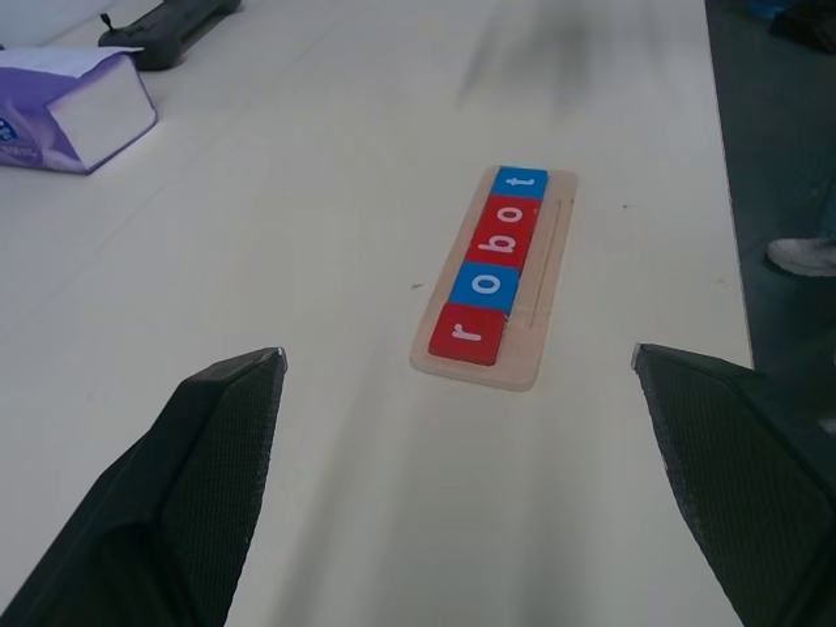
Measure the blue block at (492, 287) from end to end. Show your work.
True size ≈ 3.0 cm
Opposite edges: (456, 279), (515, 293)
Size in the image = sqrt((515 - 456)^2 + (293 - 279)^2) = 61 px
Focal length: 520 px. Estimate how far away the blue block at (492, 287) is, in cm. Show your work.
Depth = focal length * true size / size in the image = 520 * 3.0 / 61 = 25.6 cm
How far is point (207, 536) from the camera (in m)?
0.067
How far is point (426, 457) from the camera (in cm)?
20.9
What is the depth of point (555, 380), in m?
0.226
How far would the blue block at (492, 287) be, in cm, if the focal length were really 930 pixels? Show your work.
Depth = focal length * true size / size in the image = 930 * 3.0 / 61 = 45.7 cm
